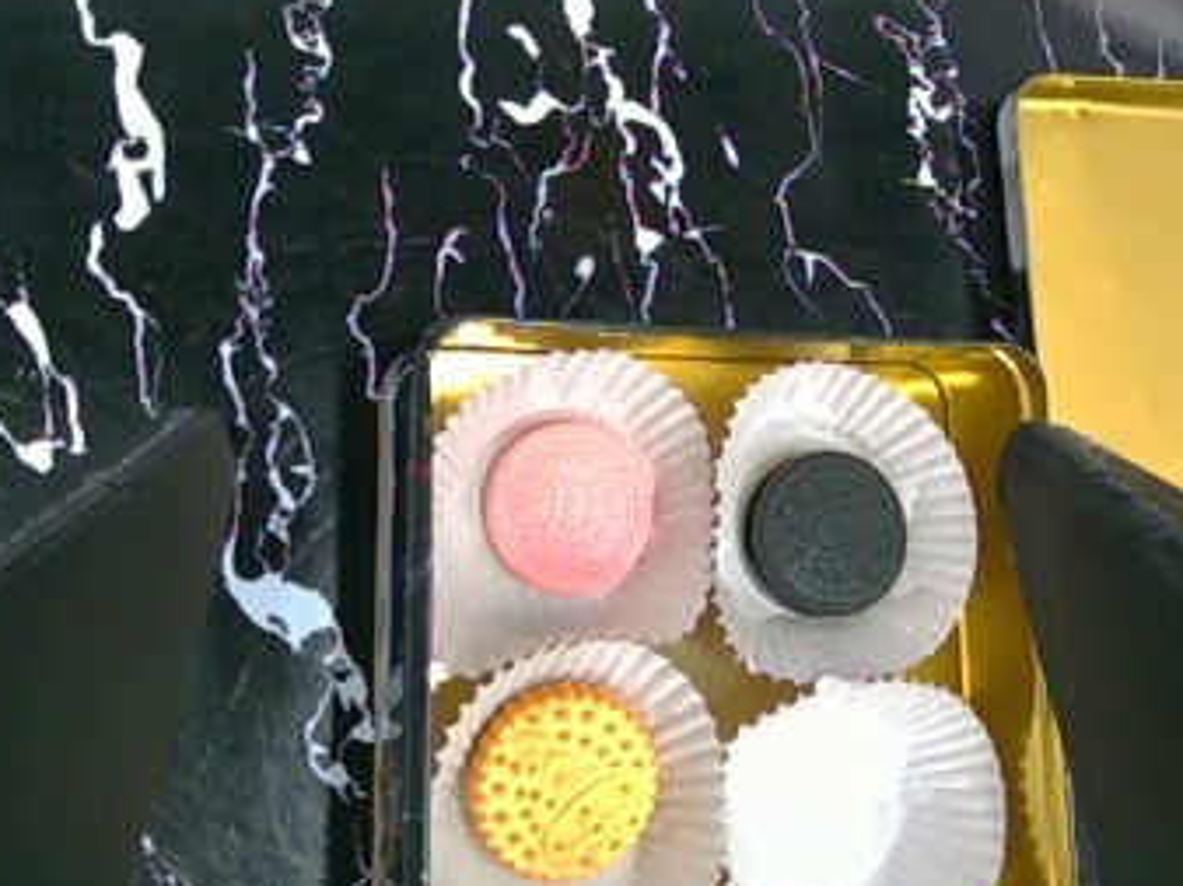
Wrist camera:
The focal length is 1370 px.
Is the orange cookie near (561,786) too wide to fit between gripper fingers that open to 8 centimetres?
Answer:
No
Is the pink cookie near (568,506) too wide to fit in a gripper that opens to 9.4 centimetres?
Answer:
No
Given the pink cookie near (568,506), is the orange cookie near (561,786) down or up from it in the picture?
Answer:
Down
